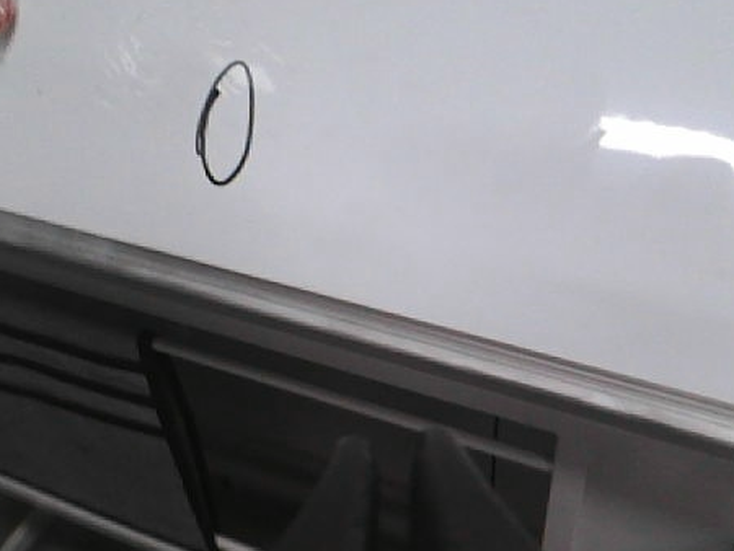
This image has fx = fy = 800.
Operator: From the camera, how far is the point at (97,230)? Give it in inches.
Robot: 18.9 inches
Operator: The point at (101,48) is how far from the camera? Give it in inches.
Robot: 18.2 inches
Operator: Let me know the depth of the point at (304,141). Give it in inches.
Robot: 16.6 inches
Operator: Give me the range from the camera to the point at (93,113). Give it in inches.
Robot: 18.5 inches
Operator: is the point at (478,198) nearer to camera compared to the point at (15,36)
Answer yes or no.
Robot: yes
